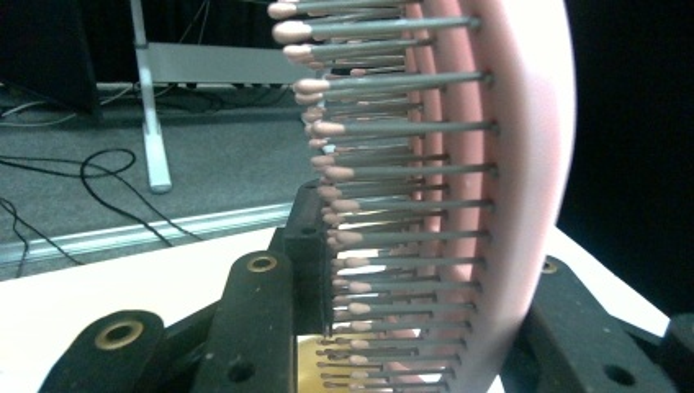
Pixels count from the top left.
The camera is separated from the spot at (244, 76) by 1.53 meters.
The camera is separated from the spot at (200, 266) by 0.35 meters.
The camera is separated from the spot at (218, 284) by 0.34 meters.
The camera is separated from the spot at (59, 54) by 1.20 meters.
